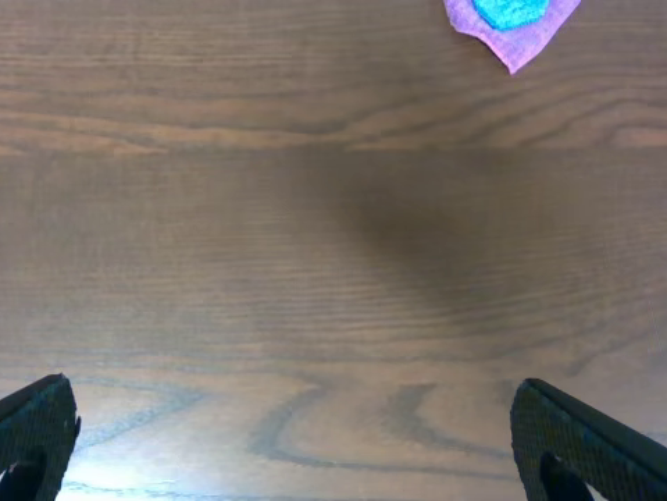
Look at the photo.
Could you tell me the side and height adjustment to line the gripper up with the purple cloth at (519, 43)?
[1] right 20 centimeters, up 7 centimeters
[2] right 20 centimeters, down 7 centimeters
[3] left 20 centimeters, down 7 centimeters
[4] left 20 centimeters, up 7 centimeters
1
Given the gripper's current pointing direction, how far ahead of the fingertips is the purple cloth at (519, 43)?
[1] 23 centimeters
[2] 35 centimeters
2
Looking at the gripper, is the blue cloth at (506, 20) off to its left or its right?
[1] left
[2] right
2
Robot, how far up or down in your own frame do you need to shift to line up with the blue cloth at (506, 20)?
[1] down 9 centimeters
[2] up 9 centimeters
2
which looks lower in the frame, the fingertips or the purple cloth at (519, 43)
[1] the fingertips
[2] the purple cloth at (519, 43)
1
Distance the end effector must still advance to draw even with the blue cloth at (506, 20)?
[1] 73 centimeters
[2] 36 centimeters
2
